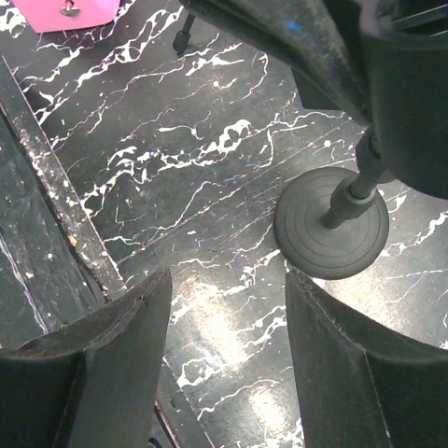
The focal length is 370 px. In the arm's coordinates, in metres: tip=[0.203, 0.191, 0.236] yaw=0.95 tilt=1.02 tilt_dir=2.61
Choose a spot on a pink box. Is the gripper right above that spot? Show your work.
Pink box: pixel (47, 16)
Going straight down, the gripper lands at: (261, 280)
Gap right in the picture ≈ -0.236 m
Gap up in the picture ≈ 0.296 m
Picture right, in the arm's axes = (cos(yaw), sin(yaw)) = (cos(0.95), sin(0.95)) = (0.582, 0.813)
Picture up, in the arm's axes = (-sin(yaw), cos(yaw)) = (-0.813, 0.582)
Move = gap right * picture right + gap up * picture up = -0.236 * (0.582, 0.813) + 0.296 * (-0.813, 0.582) = (-0.378, -0.020) m
New position = tip + move = (0.203, 0.191) + (-0.378, -0.020) = (-0.175, 0.171) m
Length of the move = sqrt((-0.378)^2 + (-0.020)^2) = 0.379 m
Lined up (within 0.02 m)? 0.379 >= 0.02, so no
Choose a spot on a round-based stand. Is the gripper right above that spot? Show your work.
Round-based stand: pixel (327, 254)
Going straight down, the gripper lands at: (261, 280)
Gap right in the picture ≈ 0.065 m
Gap up in the picture ≈ 0.027 m
Picture right, in the arm's axes = (cos(yaw), sin(yaw)) = (cos(0.95), sin(0.95)) = (0.582, 0.813)
Picture up, in the arm's axes = (-sin(yaw), cos(yaw)) = (-0.813, 0.582)
Move = gap right * picture right + gap up * picture up = 0.065 * (0.582, 0.813) + 0.027 * (-0.813, 0.582) = (0.016, 0.069) m
New position = tip + move = (0.203, 0.191) + (0.016, 0.069) = (0.219, 0.260) m
Length of the move = sqrt(0.016^2 + 0.069^2) = 0.071 m
Lined up (within 0.02 m)? 0.071 >= 0.02, so no
